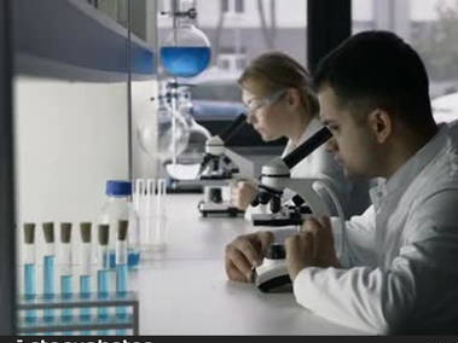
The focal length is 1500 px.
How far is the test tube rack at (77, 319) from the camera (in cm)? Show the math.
Edges: (18, 313), (139, 313)
Physical span: about 17.0 cm
Span in the image = 139 - 18 = 121 px
Depth = focal length * physical span / span in the image = 1500 * 17.0 / 121 = 210.7 cm
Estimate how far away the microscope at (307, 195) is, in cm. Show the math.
Edges: (325, 127), (261, 291)
Physical span: about 31.6 cm
Span in the image = sqrt((325 - 261)^2 + (291 - 127)^2) = 176 px
Depth = focal length * physical span / span in the image = 1500 * 31.6 / 176 = 269.3 cm
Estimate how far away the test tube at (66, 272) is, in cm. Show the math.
Edges: (66, 222), (66, 321)
Physical span: about 15.3 cm
Span in the image = 321 - 222 = 99 px
Depth = focal length * physical span / span in the image = 1500 * 15.3 / 99 = 231.8 cm
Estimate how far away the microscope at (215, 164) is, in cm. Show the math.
Edges: (234, 119), (236, 215)
Physical span: about 27.0 cm
Span in the image = sqrt((236 - 234)^2 + (215 - 119)^2) = 96 px
Depth = focal length * physical span / span in the image = 1500 * 27.0 / 96 = 421.9 cm
